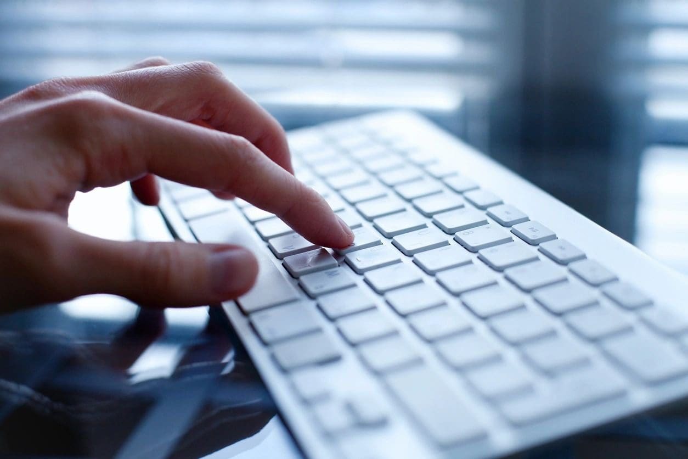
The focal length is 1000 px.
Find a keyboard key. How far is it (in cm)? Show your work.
Position in the image: (564, 394)
Edges: (505, 415), (620, 378)
Span in the image = √((620 − 505)² + (415 − 378)²) = 121 px
Actual span ≈ 3.7 cm
Depth = focal length × actual span ÷ span in the image = 1000 × 3.7 ÷ 121 = 30.6 cm
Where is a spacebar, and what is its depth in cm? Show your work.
Position in the image: (266, 272)
Edges: (208, 216), (281, 303)
Span in the image = √((281 − 208)² + (303 − 216)²) = 114 px
Actual span ≈ 4.3 cm
Depth = focal length × actual span ÷ span in the image = 1000 × 4.3 ÷ 114 = 37.7 cm
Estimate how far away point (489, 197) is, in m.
0.424
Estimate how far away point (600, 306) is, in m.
0.335
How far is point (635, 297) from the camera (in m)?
0.337
